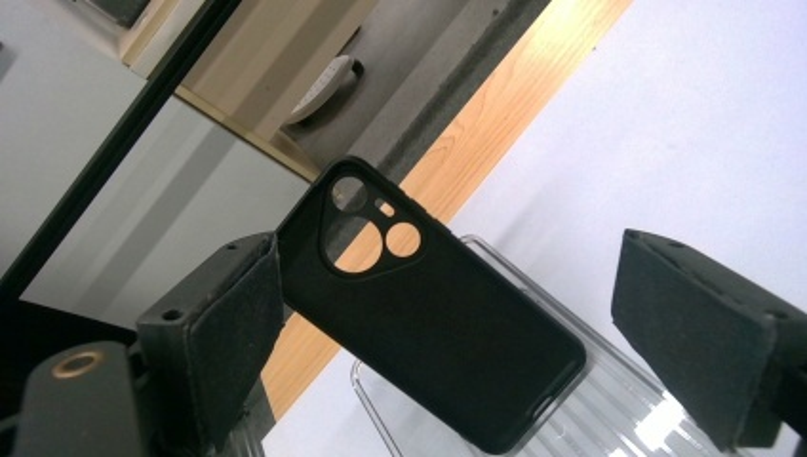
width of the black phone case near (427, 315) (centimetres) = 7.7
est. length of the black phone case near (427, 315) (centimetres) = 16.8
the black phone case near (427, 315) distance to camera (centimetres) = 21.3
